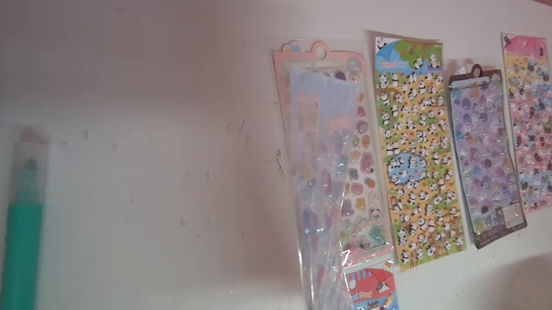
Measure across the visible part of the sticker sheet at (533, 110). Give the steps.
Real size ≈ 21.8 cm
Edge pixels: (524, 36), (545, 207)
Apparent size = √((545 − 524)² + (207 − 36)²) = 172 px
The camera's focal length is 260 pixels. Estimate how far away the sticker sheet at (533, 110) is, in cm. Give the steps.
Distance from the camera = focal length × real size ÷ apparent size = 260 × 21.8 ÷ 172 = 33.0 cm
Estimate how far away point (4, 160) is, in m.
0.166
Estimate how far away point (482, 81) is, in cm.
31.4
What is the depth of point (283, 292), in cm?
22.8
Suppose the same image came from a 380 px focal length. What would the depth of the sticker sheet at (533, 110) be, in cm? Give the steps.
Distance from the camera = focal length × real size ÷ apparent size = 380 × 21.8 ÷ 172 = 48.2 cm
